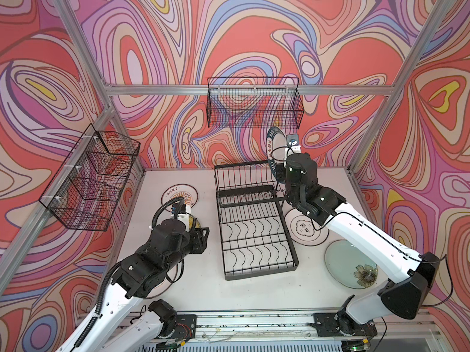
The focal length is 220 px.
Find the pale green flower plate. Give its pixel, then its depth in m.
(354, 270), 0.860 m
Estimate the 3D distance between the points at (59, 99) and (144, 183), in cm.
54.9
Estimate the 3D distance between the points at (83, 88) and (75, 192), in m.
0.389
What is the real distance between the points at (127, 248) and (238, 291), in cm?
50.2
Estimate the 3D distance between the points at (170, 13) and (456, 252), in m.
1.189
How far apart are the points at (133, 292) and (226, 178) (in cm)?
54.9
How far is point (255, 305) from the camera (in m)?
0.801
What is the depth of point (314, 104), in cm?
99.4
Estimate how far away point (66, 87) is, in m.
0.725
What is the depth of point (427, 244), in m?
0.772
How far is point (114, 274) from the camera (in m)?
0.459
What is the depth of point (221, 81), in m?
0.909
